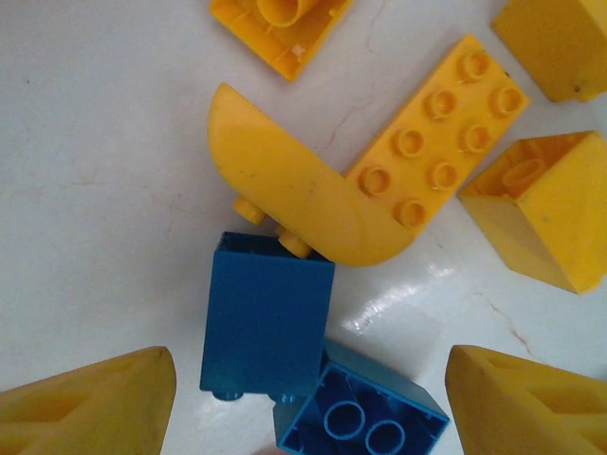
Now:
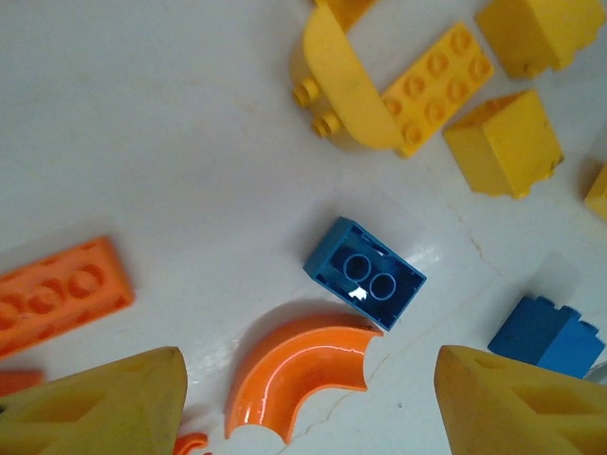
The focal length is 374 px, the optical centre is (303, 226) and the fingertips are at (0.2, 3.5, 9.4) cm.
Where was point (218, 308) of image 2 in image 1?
out of view
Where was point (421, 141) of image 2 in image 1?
[425, 221]
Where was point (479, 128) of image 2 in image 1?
[514, 203]
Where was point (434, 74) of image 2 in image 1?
[436, 121]
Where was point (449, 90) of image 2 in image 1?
[460, 141]
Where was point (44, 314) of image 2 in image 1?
out of view
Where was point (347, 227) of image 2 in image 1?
[322, 372]
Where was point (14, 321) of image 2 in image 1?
out of view
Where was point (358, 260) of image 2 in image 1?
[344, 409]
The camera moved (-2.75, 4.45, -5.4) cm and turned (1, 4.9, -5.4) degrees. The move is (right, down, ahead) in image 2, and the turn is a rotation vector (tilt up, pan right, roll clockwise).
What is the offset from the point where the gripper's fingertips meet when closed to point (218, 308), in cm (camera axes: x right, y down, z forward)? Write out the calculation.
Match in image 1: out of view, so can't triangulate
Depth by eye: about 17.9 cm
Right of the camera = (x - centre x) * depth / focal length = (218 - 303) * 17.9 / 374 = -4.1 cm
Down from the camera = (y - centre y) * depth / focal length = (308 - 226) * 17.9 / 374 = 3.9 cm
Offset = (right, down, depth) - fingertips = (-4.1, 3.9, 17.9) - (0.2, 3.5, 9.4) = (-4.3, 0.4, 8.5) cm
Between the fingers? no
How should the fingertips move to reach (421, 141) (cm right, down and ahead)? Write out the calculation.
Match in image 1: (425, 221)
Lens distortion: small
With the camera's turn undone = (425, 221) rotated by (-1, -4.9, 5.4) degrees = (390, 237)
Disparity in y = 237 - 141 = 96 px
Pixels from centre = 237 - 226 = 11 px
Depth = (focal length * move down - pixels from centre * move ahead) / disparity = (374 * 4.45 - 11 * (-5.4)) / 96 = (1664.3 - (-59.4)) / 96 = 1723.7 / 96 = 18.0 cm
Right of the camera = (x - centre x) * depth / focal length = (421 - 303) * 18.0 / 374 = 5.7 cm
Down from the camera = (y - centre y) * depth / focal length = (141 - 226) * 18.0 / 374 = -4.1 cm
Offset = (right, down, depth) - fingertips = (5.7, -4.1, 18.0) - (0.2, 3.5, 9.4) = (5.5, -7.6, 8.6) cm
Between the fingers? no
